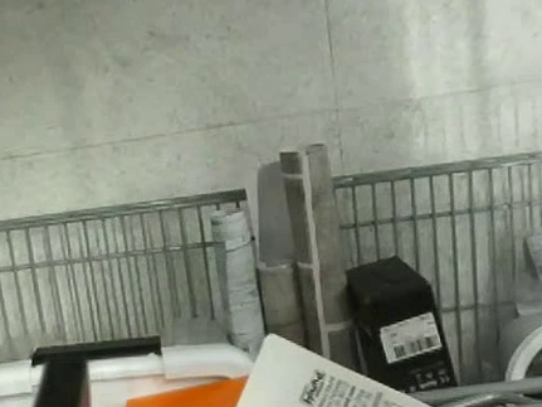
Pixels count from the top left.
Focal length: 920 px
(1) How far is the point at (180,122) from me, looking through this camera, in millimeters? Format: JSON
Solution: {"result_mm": 1063}
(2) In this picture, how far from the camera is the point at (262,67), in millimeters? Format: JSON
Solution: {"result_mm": 1062}
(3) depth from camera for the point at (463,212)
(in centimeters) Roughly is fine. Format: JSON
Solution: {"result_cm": 102}
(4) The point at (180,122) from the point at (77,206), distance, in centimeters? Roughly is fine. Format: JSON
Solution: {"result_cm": 15}
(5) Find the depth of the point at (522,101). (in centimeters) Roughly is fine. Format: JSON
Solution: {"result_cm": 109}
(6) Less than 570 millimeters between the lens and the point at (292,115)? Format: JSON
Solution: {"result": false}
